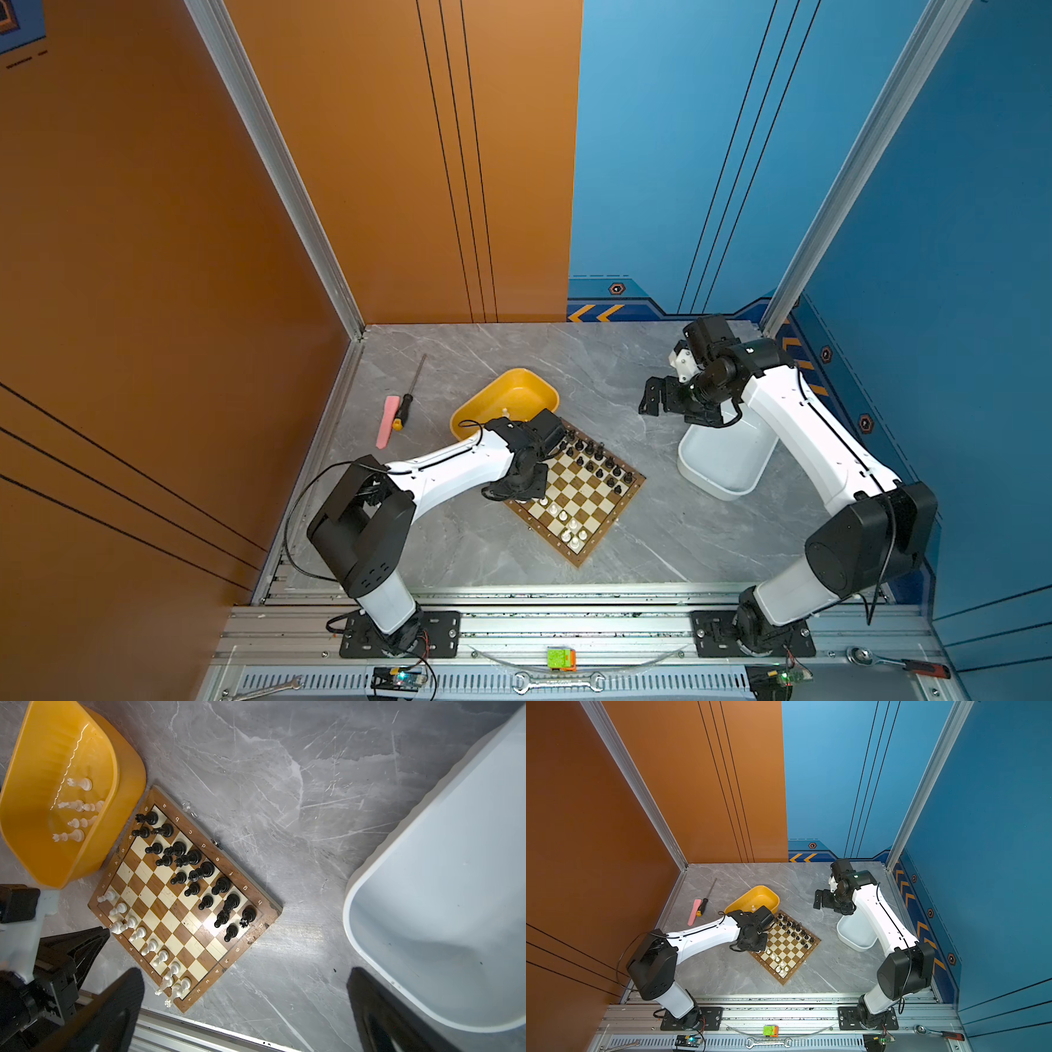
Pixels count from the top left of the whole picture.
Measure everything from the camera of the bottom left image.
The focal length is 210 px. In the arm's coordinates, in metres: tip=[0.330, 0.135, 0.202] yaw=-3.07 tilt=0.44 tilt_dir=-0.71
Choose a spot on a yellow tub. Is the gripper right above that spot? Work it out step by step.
Yellow tub: pixel (48, 756)
Where the gripper would land: (289, 874)
Gap right in the picture ≈ -0.358 m
Gap up in the picture ≈ 0.154 m
Picture right, in the arm's axes = (cos(yaw), sin(yaw)) = (cos(-3.07), sin(-3.07)) = (-0.997, -0.072)
Picture up, in the arm's axes = (-sin(yaw), cos(yaw)) = (0.072, -0.997)
Move = gap right × picture right + gap up × picture up = -0.358 × (-0.997, -0.072) + 0.154 × (0.072, -0.997) = (0.368, -0.128) m
New position = tip + move = (0.330, 0.135) + (0.368, -0.128) = (0.698, 0.007) m
Length of the move = √(0.368² + (-0.128)²) = 0.390 m
Lined up (within 0.02 m)? 0.390 ≥ 0.02, so no
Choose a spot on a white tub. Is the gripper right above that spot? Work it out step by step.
White tub: pixel (439, 903)
Where the gripper would land: (289, 874)
Gap right in the picture ≈ 0.160 m
Gap up in the picture ≈ -0.018 m
Picture right, in the arm's axes = (cos(yaw), sin(yaw)) = (cos(-3.07), sin(-3.07)) = (-0.997, -0.072)
Picture up, in the arm's axes = (-sin(yaw), cos(yaw)) = (0.072, -0.997)
Move = gap right × picture right + gap up × picture up = 0.160 × (-0.997, -0.072) + (-0.018) × (0.072, -0.997) = (-0.161, 0.006) m
New position = tip + move = (0.330, 0.135) + (-0.161, 0.006) = (0.169, 0.141) m
Length of the move = √((-0.161)² + 0.006²) = 0.161 m
Lined up (within 0.02 m)? 0.161 ≥ 0.02, so no
